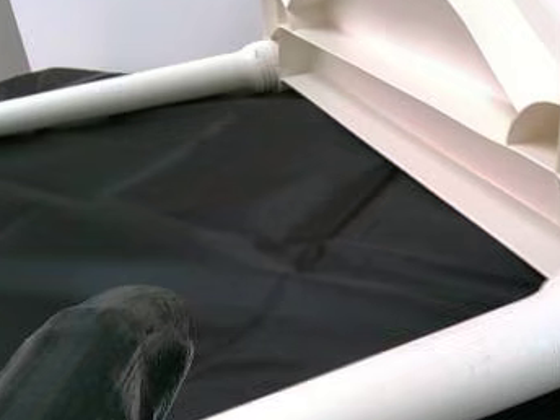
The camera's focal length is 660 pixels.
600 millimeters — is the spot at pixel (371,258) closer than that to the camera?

Yes

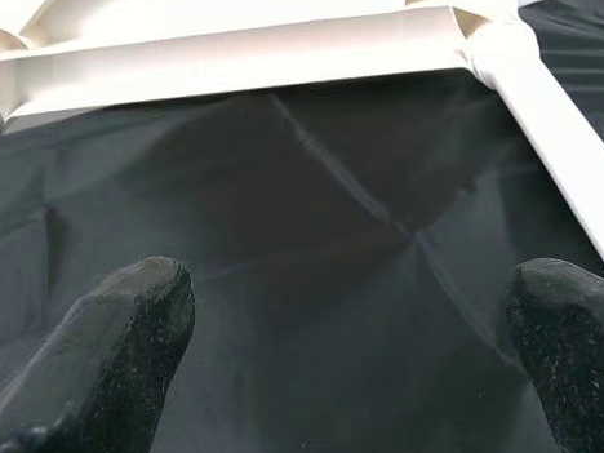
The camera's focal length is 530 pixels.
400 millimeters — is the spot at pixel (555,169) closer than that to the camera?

Yes

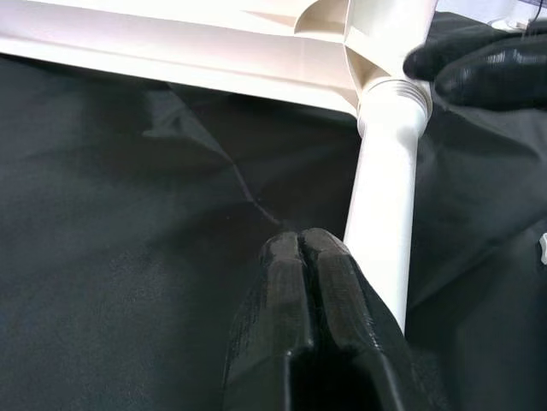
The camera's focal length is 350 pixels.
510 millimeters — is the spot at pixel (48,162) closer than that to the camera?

Yes

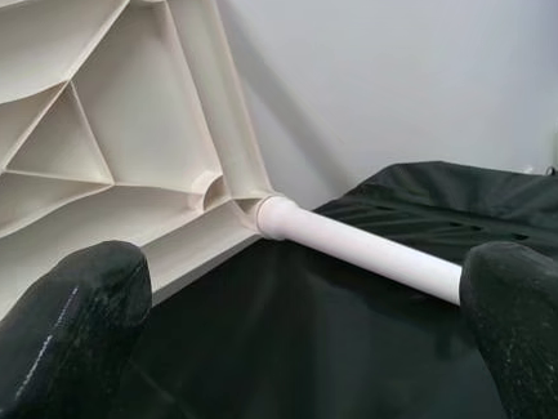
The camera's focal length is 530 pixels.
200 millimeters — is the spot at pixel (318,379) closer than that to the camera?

No

